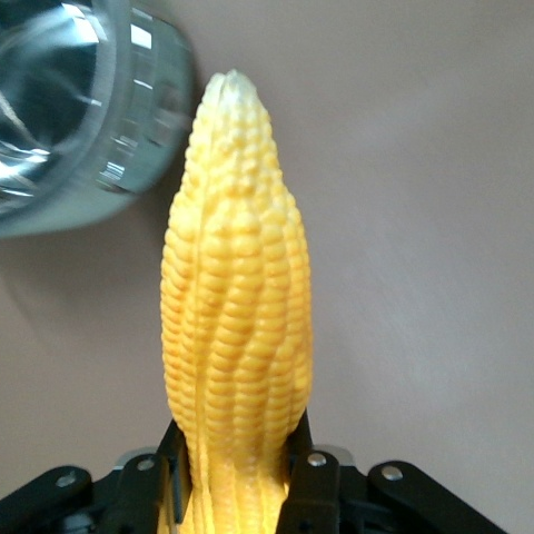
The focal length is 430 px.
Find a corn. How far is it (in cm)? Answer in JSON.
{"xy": [237, 330], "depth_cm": 10.9}
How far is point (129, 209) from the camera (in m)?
0.382
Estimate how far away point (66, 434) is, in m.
0.434
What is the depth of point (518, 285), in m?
0.373
